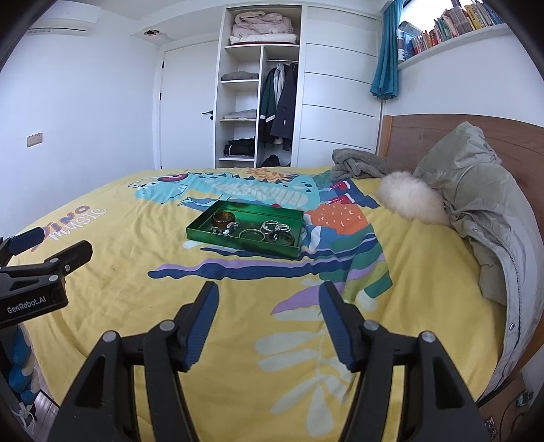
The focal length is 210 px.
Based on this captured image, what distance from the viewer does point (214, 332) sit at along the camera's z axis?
0.304 m

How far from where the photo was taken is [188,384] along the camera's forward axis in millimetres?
218

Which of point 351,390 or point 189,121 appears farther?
point 189,121

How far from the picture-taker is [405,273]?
0.304m

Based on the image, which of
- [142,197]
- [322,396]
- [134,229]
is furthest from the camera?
[142,197]

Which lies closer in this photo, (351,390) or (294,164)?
(351,390)

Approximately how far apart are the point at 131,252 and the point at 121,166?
6.950 feet

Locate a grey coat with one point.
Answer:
[482,203]

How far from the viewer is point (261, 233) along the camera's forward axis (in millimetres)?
590

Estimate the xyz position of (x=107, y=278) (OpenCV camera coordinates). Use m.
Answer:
(-0.374, 0.116, 0.367)

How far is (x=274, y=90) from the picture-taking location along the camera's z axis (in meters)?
1.576

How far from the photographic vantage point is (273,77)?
1.523 meters

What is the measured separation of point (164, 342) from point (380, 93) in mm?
1743

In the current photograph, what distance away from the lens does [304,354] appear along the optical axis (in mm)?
270

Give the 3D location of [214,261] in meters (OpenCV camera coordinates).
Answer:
(-0.127, 0.075, 0.467)

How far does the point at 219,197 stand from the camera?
823mm

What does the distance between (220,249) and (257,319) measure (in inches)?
9.15

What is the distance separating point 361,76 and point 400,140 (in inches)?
29.97
